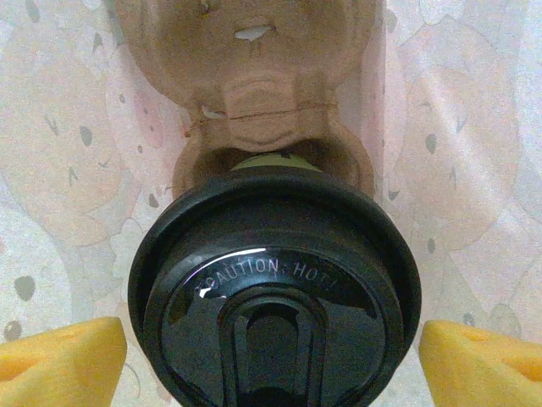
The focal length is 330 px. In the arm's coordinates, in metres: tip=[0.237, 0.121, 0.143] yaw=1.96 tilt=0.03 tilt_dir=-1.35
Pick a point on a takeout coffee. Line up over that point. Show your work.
Takeout coffee: pixel (273, 280)
Where the gripper would land: (272, 335)
Gap right in the image ≈ 0.000 m
Gap up in the image ≈ 0.030 m
Image right, in the arm's axes = (cos(yaw), sin(yaw)) = (cos(1.96), sin(1.96)) = (-0.379, 0.925)
Image up, in the arm's axes = (-sin(yaw), cos(yaw)) = (-0.925, -0.379)
Move = gap right × image right + gap up × image up = 0.000 × (-0.379, 0.925) + 0.030 × (-0.925, -0.379) = (-0.028, -0.011) m
Target = tip + move = (0.237, 0.121) + (-0.028, -0.011) = (0.209, 0.110) m
Distance to move = √((-0.028)² + (-0.011)²) = 0.030 m
Lined up already (within 0.02 m)? 0.030 ≥ 0.02, so no
